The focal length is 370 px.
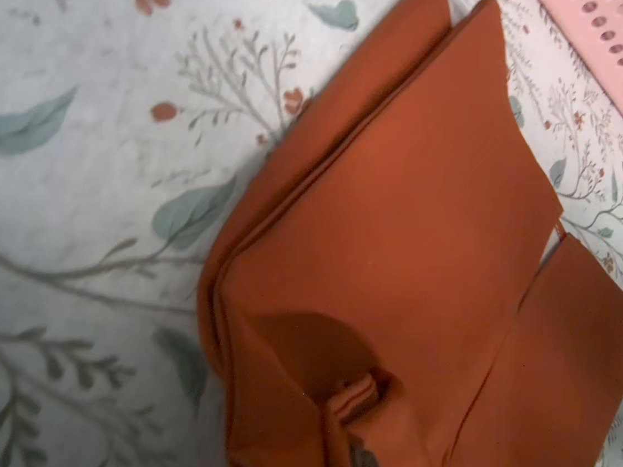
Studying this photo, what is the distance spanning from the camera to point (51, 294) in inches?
3.91

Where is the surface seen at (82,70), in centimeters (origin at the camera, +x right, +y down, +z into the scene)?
(-6.4, -4.2, 11.2)

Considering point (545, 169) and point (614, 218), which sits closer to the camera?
point (545, 169)

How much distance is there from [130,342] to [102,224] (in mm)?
32

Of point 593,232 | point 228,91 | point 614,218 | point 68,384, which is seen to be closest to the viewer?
point 68,384

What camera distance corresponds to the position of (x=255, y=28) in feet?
0.470

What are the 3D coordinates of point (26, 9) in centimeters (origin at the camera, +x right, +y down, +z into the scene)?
(-7.5, -5.6, 10.7)

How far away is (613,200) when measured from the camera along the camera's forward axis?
0.303 metres

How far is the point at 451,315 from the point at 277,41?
0.132m

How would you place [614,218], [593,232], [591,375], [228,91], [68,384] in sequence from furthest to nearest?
1. [614,218]
2. [593,232]
3. [591,375]
4. [228,91]
5. [68,384]

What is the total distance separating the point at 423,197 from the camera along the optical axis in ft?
0.560

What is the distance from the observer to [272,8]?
0.149 m

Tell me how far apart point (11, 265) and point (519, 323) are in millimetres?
221

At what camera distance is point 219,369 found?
0.115m

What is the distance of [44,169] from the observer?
10.3cm

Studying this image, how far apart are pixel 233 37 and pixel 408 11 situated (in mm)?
94

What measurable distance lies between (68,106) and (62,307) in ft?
0.169

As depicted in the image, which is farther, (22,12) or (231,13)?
(231,13)

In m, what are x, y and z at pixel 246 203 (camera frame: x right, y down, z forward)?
(-0.021, -0.009, 0.129)

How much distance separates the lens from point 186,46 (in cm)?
12.9

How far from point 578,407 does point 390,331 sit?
16.3 centimetres

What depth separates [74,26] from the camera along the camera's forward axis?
0.112m

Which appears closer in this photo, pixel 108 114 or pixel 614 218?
pixel 108 114
